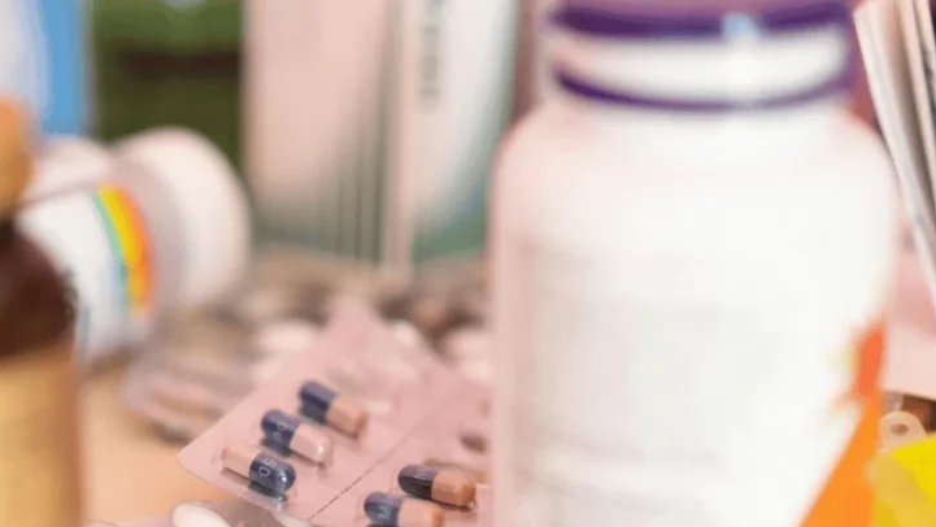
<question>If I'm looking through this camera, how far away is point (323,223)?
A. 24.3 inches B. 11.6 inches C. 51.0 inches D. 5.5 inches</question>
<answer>A.</answer>
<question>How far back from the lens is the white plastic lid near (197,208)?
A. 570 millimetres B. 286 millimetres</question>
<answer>A.</answer>
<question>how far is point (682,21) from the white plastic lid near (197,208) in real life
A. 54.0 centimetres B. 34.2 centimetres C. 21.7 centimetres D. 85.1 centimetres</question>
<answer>C.</answer>
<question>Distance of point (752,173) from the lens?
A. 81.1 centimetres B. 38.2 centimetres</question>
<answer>B.</answer>
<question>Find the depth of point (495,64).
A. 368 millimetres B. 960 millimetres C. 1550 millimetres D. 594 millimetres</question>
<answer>D.</answer>
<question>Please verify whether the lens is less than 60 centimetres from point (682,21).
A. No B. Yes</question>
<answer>B.</answer>
